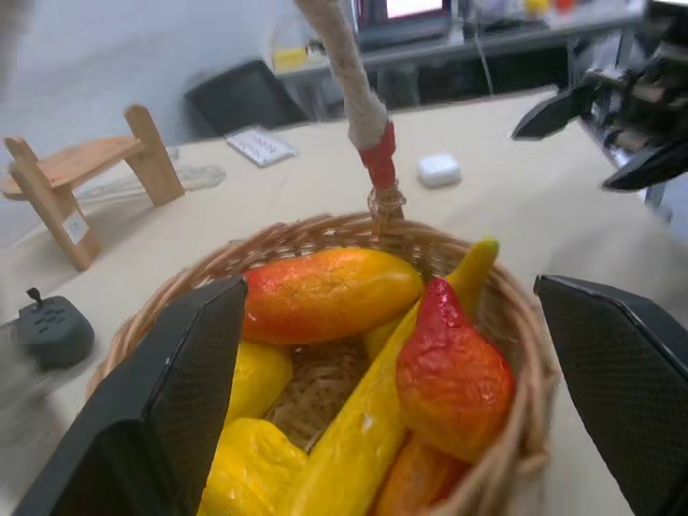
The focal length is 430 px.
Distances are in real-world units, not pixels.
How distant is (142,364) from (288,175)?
612 mm

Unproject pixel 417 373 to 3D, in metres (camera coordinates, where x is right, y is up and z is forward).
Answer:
(0.027, -0.042, 0.156)

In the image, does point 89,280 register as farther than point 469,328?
Yes

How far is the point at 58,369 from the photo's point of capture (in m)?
0.382

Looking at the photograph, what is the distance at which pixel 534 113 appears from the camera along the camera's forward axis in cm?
29.2

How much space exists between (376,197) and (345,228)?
0.103 ft

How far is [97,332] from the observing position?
41.9 cm

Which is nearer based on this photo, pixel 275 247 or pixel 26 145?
pixel 275 247

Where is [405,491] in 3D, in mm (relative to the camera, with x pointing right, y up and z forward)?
(23, -86, 156)

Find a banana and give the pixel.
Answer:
(360, 442)

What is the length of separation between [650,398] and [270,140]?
80.7cm

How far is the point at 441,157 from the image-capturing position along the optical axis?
0.543m

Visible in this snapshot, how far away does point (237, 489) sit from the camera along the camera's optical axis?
0.587 feet

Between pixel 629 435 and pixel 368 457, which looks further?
pixel 368 457

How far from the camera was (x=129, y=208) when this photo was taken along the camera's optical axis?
0.671m

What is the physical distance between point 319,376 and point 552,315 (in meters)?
0.192

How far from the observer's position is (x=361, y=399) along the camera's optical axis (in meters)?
0.188

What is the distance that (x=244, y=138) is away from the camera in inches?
33.64
